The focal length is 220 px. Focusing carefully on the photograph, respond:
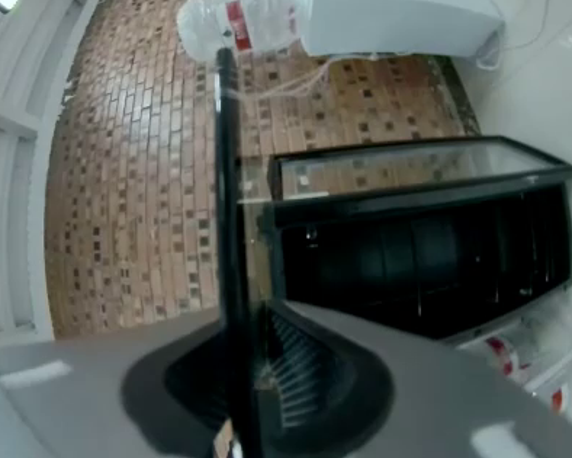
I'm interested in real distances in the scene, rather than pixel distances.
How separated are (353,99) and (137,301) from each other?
1345 mm

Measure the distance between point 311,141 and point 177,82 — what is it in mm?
757

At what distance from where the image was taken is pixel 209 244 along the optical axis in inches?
34.16

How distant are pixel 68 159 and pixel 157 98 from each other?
684 millimetres

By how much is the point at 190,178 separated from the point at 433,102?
1.18 meters

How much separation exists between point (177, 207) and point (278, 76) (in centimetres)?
75.2

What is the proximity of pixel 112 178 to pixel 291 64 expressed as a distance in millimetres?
1048

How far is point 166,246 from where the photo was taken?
2.858ft

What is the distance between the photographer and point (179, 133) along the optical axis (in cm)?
87.6

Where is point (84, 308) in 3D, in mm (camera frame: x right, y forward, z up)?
(-1046, 874, -465)

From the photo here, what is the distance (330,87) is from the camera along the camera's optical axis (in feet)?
2.81

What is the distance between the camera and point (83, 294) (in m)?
0.88

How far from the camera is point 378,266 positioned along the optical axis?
73.6 centimetres

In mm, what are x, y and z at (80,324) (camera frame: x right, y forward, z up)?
(-1096, 873, -571)

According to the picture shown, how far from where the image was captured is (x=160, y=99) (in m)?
0.88

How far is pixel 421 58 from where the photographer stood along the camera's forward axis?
847 mm

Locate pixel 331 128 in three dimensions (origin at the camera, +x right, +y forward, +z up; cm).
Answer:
(19.9, 85.4, 41.4)

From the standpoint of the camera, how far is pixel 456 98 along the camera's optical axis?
842mm
